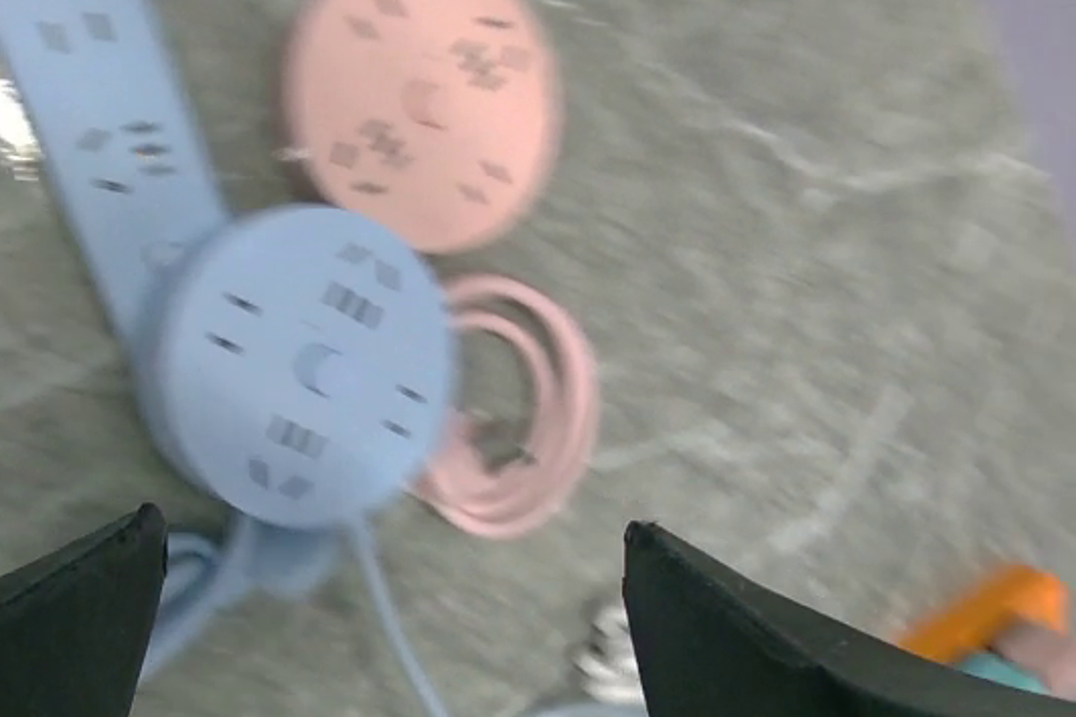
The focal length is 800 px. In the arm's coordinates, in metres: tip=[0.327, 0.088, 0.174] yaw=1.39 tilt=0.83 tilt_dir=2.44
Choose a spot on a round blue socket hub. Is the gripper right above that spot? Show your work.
Round blue socket hub: pixel (311, 365)
Where the gripper would land: (245, 444)
Error right in the image ≈ 0.021 m
Error up in the image ≈ 0.022 m
Image right, in the arm's axes = (cos(yaw), sin(yaw)) = (cos(1.39), sin(1.39)) = (0.180, 0.984)
Image up, in the arm's axes = (-sin(yaw), cos(yaw)) = (-0.984, 0.180)
Move = error right × image right + error up × image up = 0.021 × (0.180, 0.984) + 0.022 × (-0.984, 0.180) = (-0.018, 0.025) m
Target = tip + move = (0.327, 0.088) + (-0.018, 0.025) = (0.309, 0.113) m
Distance to move = √((-0.018)² + 0.025²) = 0.031 m
Lined up (within 0.02 m)? 0.031 ≥ 0.02, so no
